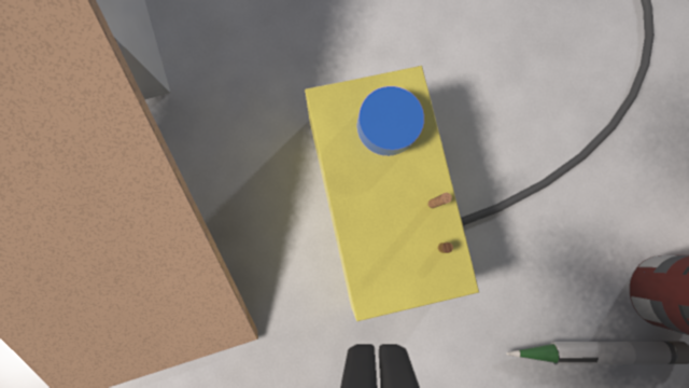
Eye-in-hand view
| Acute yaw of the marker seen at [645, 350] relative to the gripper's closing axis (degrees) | 0 |
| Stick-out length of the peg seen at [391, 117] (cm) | 1.3 |
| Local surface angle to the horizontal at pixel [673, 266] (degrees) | 89 |
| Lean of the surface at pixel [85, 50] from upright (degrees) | 49 |
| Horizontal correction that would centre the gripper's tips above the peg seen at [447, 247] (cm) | 4.5 |
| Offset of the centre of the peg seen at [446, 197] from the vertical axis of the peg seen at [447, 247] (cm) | 1.9 |
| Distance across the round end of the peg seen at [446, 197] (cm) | 0.4 |
